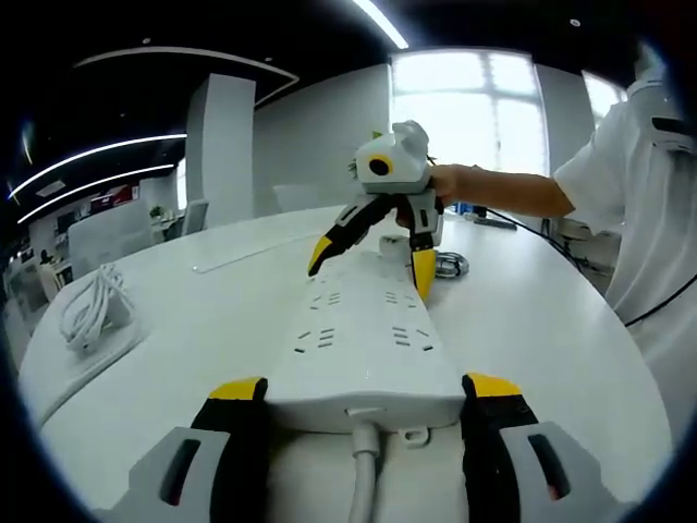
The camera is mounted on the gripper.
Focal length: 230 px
Pixel [362, 94] lies at roughly 210.5 cm from the camera.
Of pixel [521, 359] and pixel [295, 133], the camera is farther from pixel [295, 133].
The estimated depth of pixel [353, 463] from the camera is 7.4 cm.
From the lens, pixel [338, 81] is about 215.3 cm away.
The scene depth at pixel [300, 280] is 27.0 cm.
